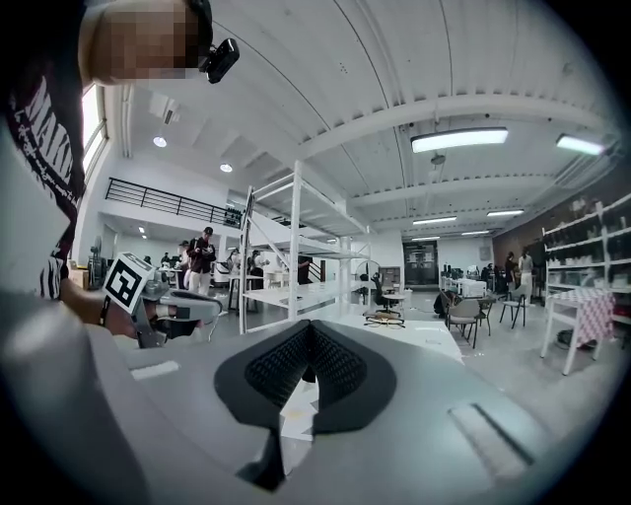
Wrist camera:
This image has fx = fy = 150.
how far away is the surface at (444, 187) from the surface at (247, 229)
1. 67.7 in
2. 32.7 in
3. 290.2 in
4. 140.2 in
4
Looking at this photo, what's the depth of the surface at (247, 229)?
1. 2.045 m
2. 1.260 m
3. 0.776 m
2
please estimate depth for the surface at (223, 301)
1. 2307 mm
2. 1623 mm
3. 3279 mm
3
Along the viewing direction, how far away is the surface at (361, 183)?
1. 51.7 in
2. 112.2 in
2
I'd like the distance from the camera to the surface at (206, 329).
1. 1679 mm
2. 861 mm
1
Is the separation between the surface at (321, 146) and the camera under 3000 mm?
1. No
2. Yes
2
